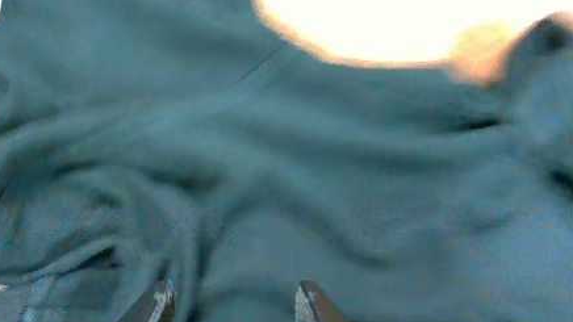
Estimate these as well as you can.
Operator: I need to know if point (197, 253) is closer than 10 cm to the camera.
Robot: No
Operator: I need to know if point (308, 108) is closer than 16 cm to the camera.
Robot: No
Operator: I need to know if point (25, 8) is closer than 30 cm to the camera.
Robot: Yes
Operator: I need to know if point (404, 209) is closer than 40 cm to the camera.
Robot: Yes
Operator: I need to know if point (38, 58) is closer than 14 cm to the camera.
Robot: No
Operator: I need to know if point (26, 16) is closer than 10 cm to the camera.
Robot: No
